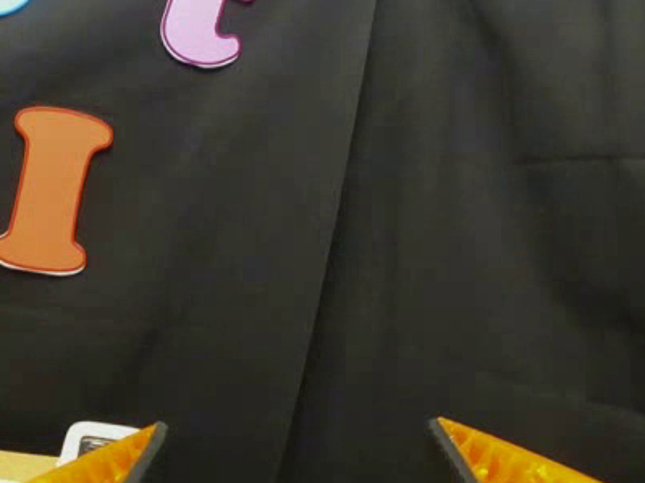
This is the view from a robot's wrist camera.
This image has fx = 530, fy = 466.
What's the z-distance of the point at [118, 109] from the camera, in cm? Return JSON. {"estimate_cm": 67.3}
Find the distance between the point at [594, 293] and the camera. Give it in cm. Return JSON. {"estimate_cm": 55.2}
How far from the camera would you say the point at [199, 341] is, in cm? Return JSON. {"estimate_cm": 84.5}
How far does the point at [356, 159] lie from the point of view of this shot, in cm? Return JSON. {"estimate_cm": 92.6}
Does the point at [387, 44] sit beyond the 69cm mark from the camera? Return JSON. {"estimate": true}
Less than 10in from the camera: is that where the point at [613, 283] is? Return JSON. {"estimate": false}
